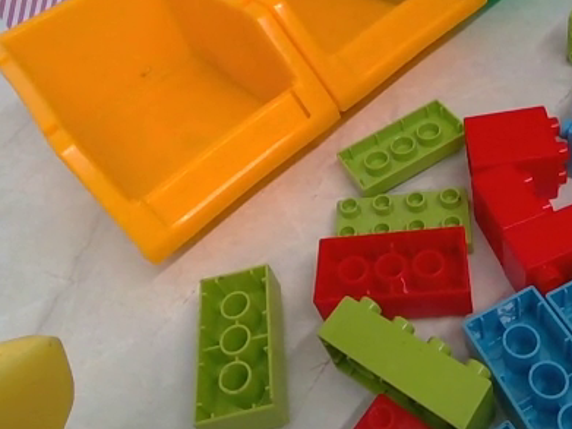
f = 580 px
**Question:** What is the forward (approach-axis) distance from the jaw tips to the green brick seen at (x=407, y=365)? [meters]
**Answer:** 0.079

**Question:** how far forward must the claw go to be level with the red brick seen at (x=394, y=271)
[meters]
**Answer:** 0.130

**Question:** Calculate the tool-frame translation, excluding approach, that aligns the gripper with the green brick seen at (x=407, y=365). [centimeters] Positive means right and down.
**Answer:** 1.9, 8.3

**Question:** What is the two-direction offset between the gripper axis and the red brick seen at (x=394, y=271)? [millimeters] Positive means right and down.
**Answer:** 18, 82

